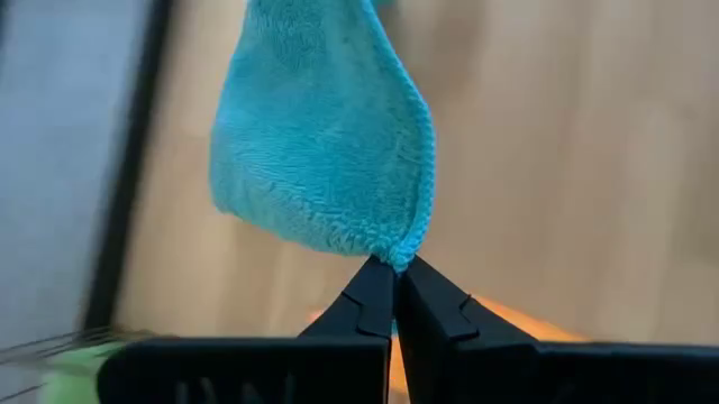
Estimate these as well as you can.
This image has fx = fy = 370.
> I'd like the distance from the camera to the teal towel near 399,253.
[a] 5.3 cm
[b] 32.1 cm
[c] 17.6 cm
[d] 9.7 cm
[d] 9.7 cm
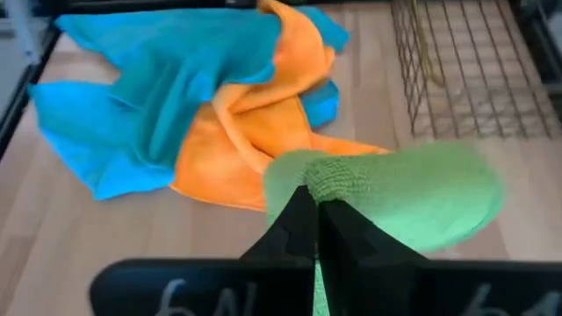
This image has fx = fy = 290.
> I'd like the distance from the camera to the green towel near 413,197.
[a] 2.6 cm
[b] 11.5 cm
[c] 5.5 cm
[b] 11.5 cm
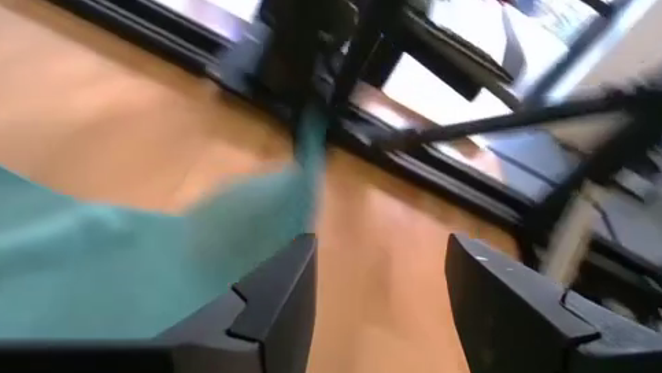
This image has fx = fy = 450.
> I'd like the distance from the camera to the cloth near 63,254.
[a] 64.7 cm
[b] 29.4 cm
[b] 29.4 cm
